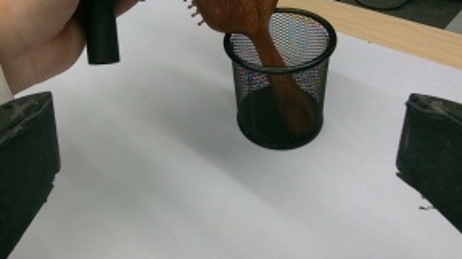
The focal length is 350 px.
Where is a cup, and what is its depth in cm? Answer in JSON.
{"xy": [280, 92], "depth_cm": 27.5}
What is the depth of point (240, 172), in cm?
30.8
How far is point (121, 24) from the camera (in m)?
0.534
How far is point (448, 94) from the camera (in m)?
0.336
